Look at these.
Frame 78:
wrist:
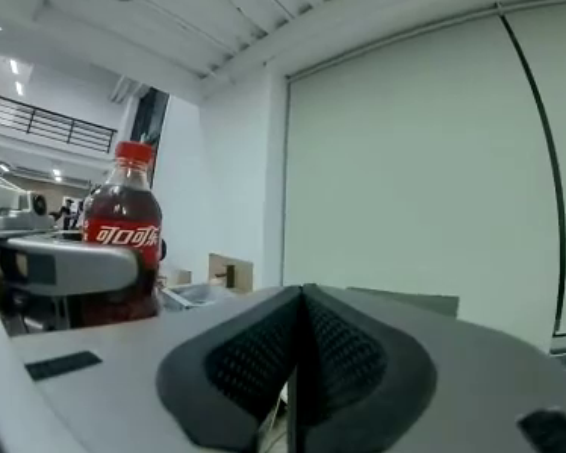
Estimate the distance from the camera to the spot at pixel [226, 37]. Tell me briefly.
5.0 ft or so.
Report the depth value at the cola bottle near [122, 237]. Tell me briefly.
Roughly 0.5 ft from the viewpoint.
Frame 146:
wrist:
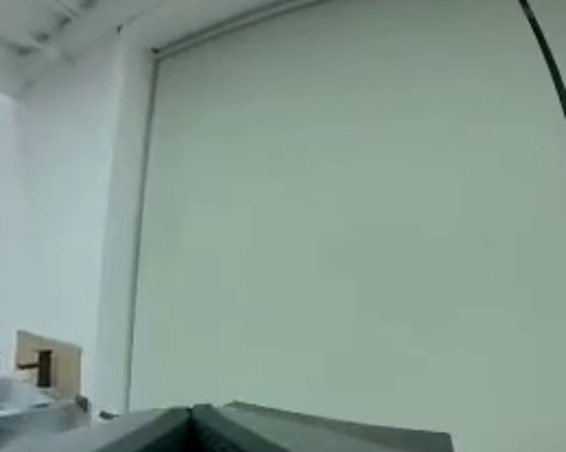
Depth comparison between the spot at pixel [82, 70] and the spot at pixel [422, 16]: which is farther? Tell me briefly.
The spot at pixel [82, 70] is further away.
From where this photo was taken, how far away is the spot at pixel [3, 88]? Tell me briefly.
5.5 ft.
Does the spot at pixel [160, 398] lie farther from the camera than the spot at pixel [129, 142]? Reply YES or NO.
NO
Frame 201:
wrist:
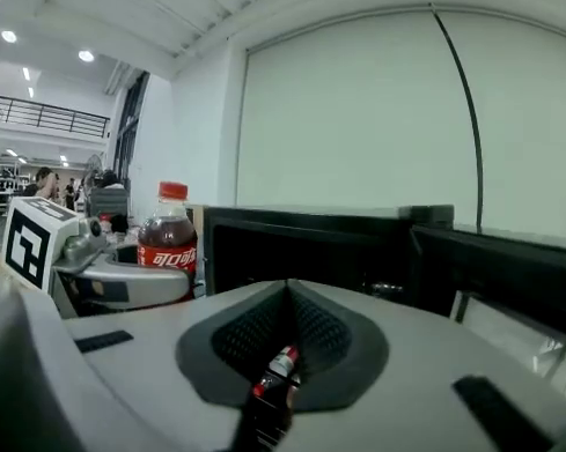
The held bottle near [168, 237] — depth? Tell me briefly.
The depth is 0.5 ft.
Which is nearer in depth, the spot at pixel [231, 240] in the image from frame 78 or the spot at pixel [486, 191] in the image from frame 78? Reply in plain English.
Closer: the spot at pixel [486, 191] in the image from frame 78
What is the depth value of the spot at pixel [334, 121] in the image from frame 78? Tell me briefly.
4.7 ft.
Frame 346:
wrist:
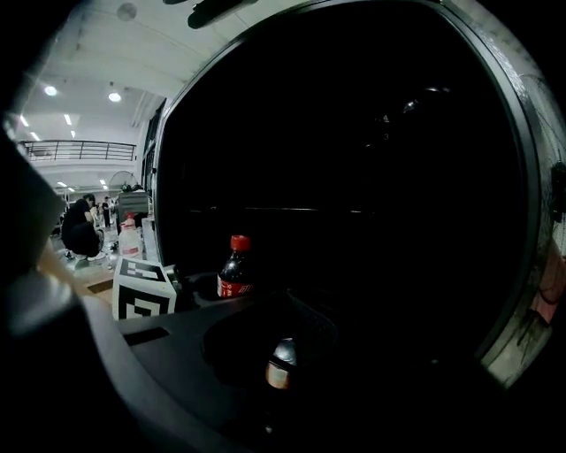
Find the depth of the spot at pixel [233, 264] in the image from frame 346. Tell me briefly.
That's 0.6 ft.
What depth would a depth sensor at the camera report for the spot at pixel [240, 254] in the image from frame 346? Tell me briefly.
The depth is 0.6 ft.
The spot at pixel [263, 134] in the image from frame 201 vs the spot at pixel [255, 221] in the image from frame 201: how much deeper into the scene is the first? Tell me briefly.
Something like 3.2 ft.
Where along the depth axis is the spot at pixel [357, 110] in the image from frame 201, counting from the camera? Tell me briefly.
2.9 ft.
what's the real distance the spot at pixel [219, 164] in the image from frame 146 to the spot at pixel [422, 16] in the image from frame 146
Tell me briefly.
~3.2 ft
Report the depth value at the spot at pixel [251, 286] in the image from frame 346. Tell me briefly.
It's roughly 0.6 ft from the lens.
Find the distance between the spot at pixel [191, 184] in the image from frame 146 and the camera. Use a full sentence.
The camera is 4.4 ft from the spot at pixel [191, 184] in the image from frame 146.
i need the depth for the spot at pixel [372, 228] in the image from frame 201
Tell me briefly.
Roughly 0.6 ft from the viewpoint.
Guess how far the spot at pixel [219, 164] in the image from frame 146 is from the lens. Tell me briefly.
Maybe 4.4 ft.
